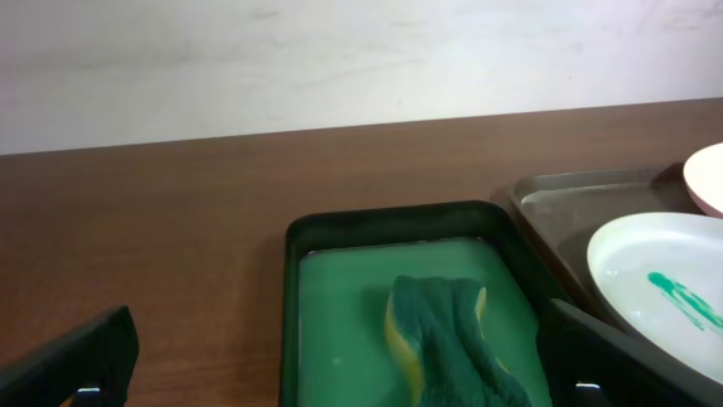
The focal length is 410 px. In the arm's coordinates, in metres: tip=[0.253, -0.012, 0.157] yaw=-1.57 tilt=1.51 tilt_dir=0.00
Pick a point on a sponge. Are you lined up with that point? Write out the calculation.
Sponge: pixel (441, 344)
Spot straight below the gripper: below the image
Error right in the image ≈ 0.057 m
Error up in the image ≈ 0.102 m
Image right, in the arm's axes = (cos(yaw), sin(yaw)) = (cos(-1.57), sin(-1.57)) = (0.001, -1.000)
Image up, in the arm's axes = (-sin(yaw), cos(yaw)) = (1.000, 0.001)
Move = error right × image right + error up × image up = 0.057 × (0.001, -1.000) + 0.102 × (1.000, 0.001) = (0.102, -0.057) m
Target = tip + move = (0.253, -0.012) + (0.102, -0.057) = (0.355, -0.069) m
Distance to move = √(0.102² + (-0.057)²) = 0.117 m
Lined up (within 0.02 m)? 0.117 ≥ 0.02, so no
